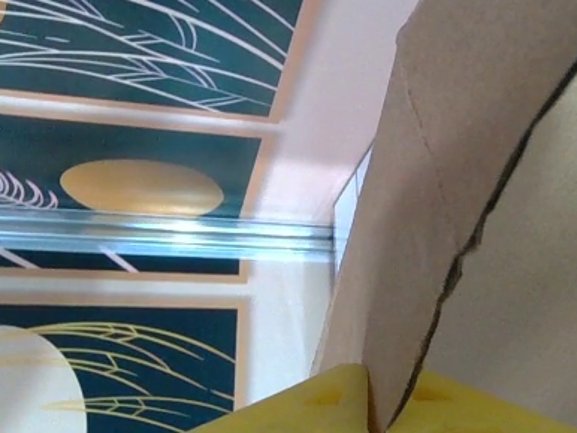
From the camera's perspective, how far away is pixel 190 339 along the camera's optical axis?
2.512 feet

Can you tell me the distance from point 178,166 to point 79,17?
0.783 ft

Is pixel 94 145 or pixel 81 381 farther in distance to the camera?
pixel 81 381

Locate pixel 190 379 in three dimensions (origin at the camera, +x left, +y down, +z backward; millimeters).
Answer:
(116, 198, -749)

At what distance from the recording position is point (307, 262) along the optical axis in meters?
0.829

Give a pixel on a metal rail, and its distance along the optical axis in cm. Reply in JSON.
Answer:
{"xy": [109, 236], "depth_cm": 78.3}

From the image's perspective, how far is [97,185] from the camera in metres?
0.699

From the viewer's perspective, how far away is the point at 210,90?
520 millimetres

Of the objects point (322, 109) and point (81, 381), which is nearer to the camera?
point (322, 109)

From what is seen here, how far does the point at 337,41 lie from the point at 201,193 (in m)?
0.323

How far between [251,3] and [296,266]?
0.464 metres

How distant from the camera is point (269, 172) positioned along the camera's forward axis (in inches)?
26.22

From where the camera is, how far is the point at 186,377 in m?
0.749

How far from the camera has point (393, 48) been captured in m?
0.459

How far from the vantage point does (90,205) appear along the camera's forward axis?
0.754 m

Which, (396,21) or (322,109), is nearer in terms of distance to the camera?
(396,21)

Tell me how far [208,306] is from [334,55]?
1.385ft

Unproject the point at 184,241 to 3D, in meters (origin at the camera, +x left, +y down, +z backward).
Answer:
(0.133, 0.031, -0.796)
